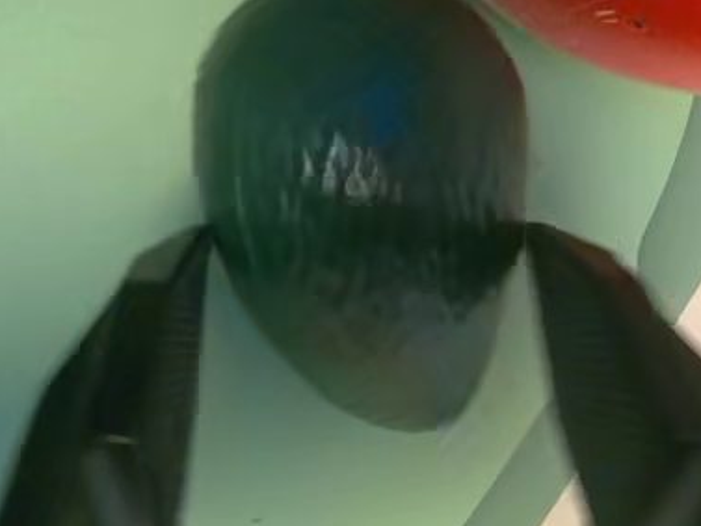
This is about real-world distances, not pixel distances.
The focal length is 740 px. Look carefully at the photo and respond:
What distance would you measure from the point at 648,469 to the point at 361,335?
0.045 metres

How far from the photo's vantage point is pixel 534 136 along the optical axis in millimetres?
172

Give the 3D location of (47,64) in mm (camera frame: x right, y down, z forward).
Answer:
(-56, -37, 130)

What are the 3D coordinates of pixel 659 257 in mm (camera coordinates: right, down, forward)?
(78, -2, 191)

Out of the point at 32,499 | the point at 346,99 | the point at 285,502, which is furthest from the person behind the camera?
the point at 285,502

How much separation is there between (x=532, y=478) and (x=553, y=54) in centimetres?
10.3

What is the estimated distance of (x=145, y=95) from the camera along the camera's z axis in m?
0.139

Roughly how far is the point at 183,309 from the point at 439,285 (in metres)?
0.040

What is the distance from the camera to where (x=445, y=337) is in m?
0.122

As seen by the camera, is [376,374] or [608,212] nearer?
[376,374]

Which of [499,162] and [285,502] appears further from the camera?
[285,502]

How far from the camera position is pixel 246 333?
0.156 metres

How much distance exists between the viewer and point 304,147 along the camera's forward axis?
10.9 cm

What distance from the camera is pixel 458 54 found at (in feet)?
0.383

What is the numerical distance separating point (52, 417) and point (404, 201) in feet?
0.187

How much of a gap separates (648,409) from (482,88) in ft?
0.182

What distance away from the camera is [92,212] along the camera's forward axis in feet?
0.456

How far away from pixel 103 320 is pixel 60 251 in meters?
0.046

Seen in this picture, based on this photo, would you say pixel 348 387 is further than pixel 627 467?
Yes

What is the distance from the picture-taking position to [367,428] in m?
0.170

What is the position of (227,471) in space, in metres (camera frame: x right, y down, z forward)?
(-0.026, 0.044, 0.158)

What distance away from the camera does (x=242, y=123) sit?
114 millimetres

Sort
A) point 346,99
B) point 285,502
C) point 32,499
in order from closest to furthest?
1. point 32,499
2. point 346,99
3. point 285,502
